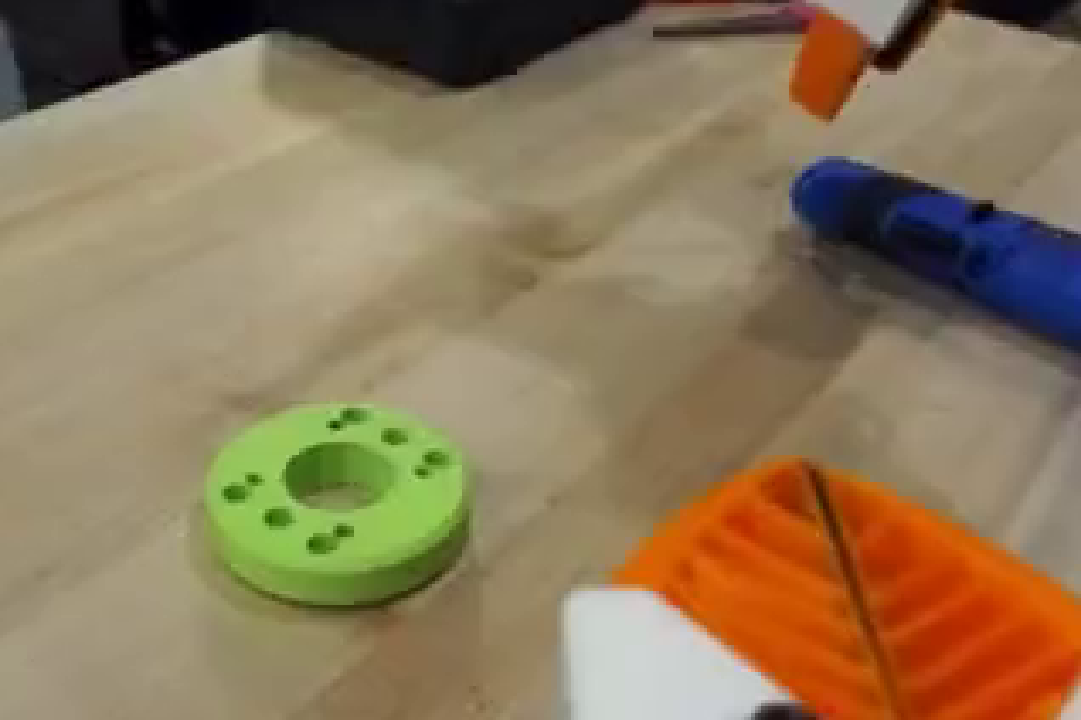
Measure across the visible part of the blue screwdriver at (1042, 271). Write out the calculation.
Real size ≈ 4.3 cm
Edges: (1025, 323), (1056, 230)
Size in the image = √((1056 - 1025)² + (323 - 230)²) = 98 px
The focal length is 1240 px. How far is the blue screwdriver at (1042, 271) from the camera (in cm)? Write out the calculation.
Distance = focal length · real size / size in the image = 1240 · 4.3 / 98 = 54.4 cm
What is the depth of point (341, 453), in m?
0.434
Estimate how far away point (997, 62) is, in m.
0.840
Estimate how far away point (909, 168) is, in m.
0.699
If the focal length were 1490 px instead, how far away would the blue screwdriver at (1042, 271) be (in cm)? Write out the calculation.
Distance = focal length · real size / size in the image = 1490 · 4.3 / 98 = 65.4 cm
